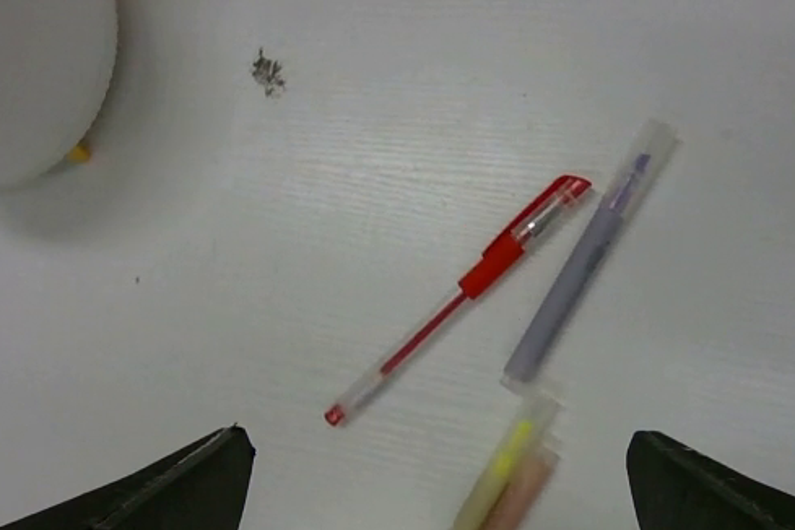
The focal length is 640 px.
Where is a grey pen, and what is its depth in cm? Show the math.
Location: (655, 145)
Edges: (513, 388), (666, 125)
Size in the image = √((666 − 513)² + (388 − 125)²) = 304 px
Real size ≈ 11.9 cm
Distance from the camera = focal length × real size / size in the image = 640 × 11.9 / 304 = 25.1 cm
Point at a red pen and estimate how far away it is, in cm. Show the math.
Location: (543, 212)
Edges: (328, 422), (579, 177)
Size in the image = √((579 − 328)² + (422 − 177)²) = 351 px
Real size ≈ 14.7 cm
Distance from the camera = focal length × real size / size in the image = 640 × 14.7 / 351 = 26.8 cm
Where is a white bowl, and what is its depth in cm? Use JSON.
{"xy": [15, 39], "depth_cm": 24.4}
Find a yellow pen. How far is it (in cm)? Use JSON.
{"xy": [535, 415], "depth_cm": 26.3}
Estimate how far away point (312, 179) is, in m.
0.287
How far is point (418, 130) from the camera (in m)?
0.273
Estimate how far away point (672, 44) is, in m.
0.245
